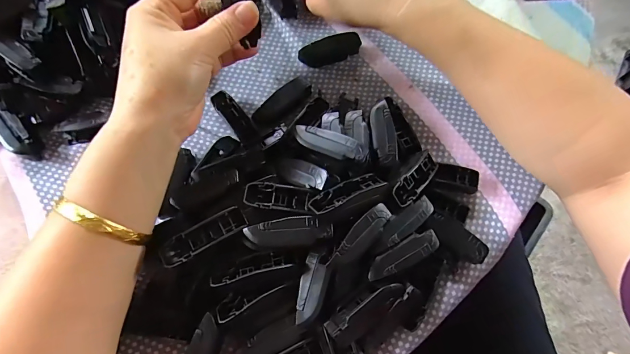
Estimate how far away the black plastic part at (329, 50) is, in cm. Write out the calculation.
Opposite edges: (298, 60), (361, 40)
Actual size ≈ 5.8 cm
Size in the image = √((361 - 298)² + (60 - 40)²) = 66 px
Focal length ≈ 340 px
Depth = focal length · actual size / size in the image = 340 · 5.8 / 66 = 29.9 cm
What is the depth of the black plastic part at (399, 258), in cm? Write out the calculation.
Opposite edges: (368, 278), (436, 235)
Actual size ≈ 5.3 cm
Size in the image = √((436 - 368)² + (278 - 235)²) = 80 px
Depth = focal length · actual size / size in the image = 340 · 5.3 / 80 = 22.5 cm
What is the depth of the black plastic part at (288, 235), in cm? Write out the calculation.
Opposite edges: (244, 236), (332, 227)
Actual size ≈ 5.6 cm
Size in the image = √((332 - 244)² + (236 - 227)²) = 88 px
Depth = focal length · actual size / size in the image = 340 · 5.6 / 88 = 21.6 cm
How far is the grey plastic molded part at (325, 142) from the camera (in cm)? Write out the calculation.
Opposite edges: (295, 130), (363, 155)
Actual size ≈ 4.9 cm
Size in the image = √((363 - 295)² + (155 - 130)²) = 72 px
Depth = focal length · actual size / size in the image = 340 · 4.9 / 72 = 23.1 cm
